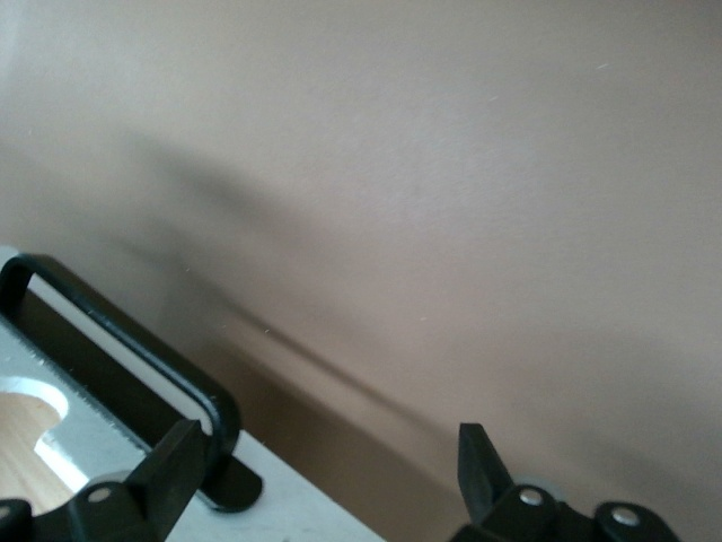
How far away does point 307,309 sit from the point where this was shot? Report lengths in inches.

13 inches

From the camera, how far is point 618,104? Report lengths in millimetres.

252 millimetres

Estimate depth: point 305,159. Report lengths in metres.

0.33 metres

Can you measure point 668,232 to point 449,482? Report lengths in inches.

8 inches

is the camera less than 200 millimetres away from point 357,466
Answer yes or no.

No

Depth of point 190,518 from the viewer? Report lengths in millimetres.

192 millimetres

